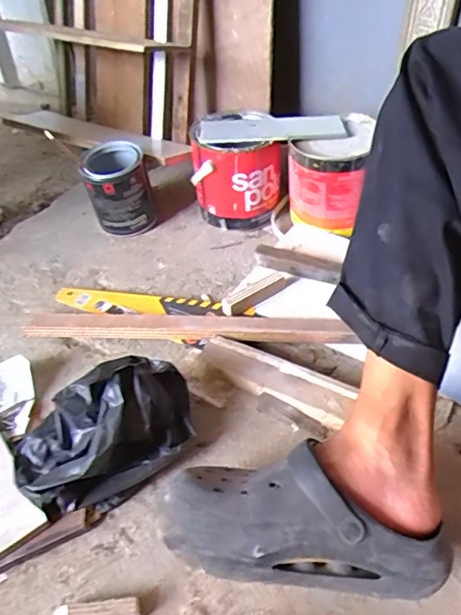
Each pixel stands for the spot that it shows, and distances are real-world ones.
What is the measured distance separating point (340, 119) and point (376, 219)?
39.6 cm

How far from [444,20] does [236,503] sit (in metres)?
0.79

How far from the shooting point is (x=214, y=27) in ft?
3.38

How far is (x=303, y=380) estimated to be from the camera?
66.7 centimetres

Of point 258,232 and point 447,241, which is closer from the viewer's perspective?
point 447,241

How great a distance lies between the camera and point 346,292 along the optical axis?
0.59 m

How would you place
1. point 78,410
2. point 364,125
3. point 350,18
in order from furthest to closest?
point 350,18
point 364,125
point 78,410

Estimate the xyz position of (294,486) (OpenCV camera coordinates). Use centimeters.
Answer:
(5.9, 16.3, 48.5)

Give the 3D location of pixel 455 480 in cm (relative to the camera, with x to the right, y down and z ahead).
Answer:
(25.4, 19.5, 59.6)

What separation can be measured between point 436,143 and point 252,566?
0.42 m

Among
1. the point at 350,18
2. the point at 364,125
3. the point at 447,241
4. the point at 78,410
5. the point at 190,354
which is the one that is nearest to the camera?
the point at 447,241

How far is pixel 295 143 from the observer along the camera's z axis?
864 mm

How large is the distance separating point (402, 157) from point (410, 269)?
0.11 m

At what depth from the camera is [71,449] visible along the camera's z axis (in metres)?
0.59

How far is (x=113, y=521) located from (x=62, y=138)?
2.298ft

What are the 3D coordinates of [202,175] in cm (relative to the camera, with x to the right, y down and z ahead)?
(-4.7, -22.4, 89.8)

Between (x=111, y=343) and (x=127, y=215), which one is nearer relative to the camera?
(x=111, y=343)

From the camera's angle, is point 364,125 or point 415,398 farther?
point 364,125

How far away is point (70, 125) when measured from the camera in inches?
39.60

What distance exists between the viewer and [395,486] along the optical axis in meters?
0.48

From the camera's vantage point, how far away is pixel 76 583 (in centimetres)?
53.1

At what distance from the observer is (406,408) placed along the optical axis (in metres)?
0.50

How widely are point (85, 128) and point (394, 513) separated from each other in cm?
85.6
